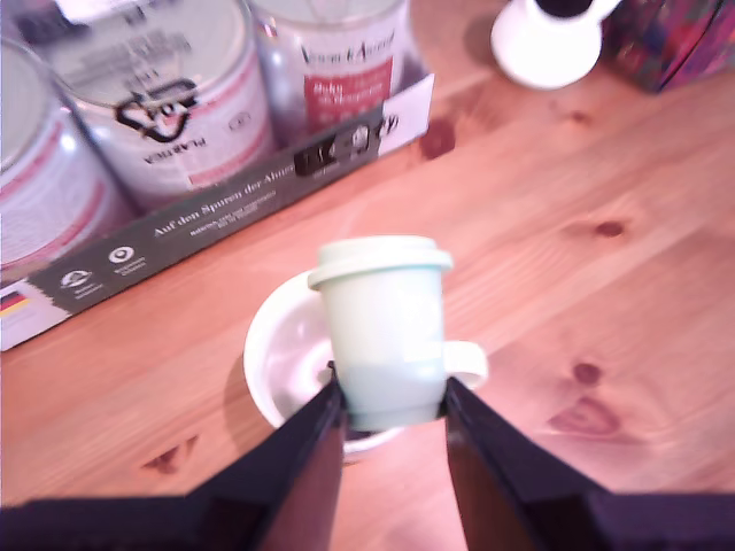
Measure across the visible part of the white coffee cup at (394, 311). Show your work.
Actual span ≈ 4.3 cm
Edges: (372, 237), (427, 420)
Span in pixels = √((427 - 372)² + (420 - 237)²) = 191 px
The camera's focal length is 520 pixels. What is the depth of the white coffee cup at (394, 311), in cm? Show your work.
Distance from the camera = focal length × actual span / span in pixels = 520 × 4.3 / 191 = 11.7 cm
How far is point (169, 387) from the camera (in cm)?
29.3
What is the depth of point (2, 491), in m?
0.265
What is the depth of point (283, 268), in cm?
32.9
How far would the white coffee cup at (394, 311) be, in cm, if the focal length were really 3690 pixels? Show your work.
Distance from the camera = focal length × actual span / span in pixels = 3690 × 4.3 / 191 = 83.1 cm
